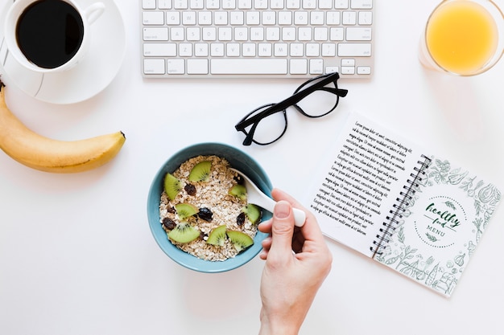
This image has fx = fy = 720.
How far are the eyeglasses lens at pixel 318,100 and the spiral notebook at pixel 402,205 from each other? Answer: approx 0.16 m
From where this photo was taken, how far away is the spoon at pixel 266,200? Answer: Close to 0.83 m.
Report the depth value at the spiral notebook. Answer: I'd say 0.89 m.
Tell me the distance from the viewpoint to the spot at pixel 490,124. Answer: It's roughly 0.89 m from the lens.
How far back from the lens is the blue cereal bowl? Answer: Somewhere near 0.83 m.
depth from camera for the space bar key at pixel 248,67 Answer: It's roughly 0.86 m from the lens.
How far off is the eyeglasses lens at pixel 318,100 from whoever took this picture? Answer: I'd say 0.88 m.
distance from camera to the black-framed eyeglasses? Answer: I'd estimate 0.88 m.
